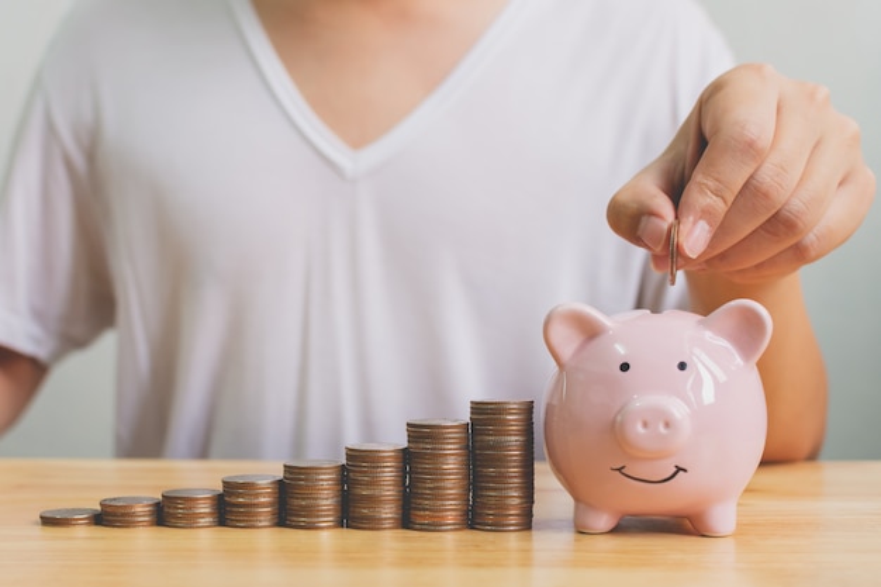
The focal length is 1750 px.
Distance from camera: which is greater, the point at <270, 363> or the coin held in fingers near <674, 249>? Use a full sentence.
From the camera's viewpoint, the farther of the point at <270, 363> and the coin held in fingers near <674, 249> is the point at <270, 363>.
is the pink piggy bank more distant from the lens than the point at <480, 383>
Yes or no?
No.
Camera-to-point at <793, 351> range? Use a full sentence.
From where the picture was taken, the point at <793, 351> is about 89.3 centimeters away.
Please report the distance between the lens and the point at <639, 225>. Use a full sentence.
In this image, the depth of the point at <639, 225> is roughly 69.0 centimeters.
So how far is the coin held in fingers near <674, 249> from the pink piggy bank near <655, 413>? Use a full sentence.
The segment joining the coin held in fingers near <674, 249> and the pink piggy bank near <655, 413> has a length of 7.2 centimeters.
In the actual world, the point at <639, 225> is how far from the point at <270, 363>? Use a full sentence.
Between the point at <639, 225> and the point at <270, 363>, the distance is 37.2 centimeters.
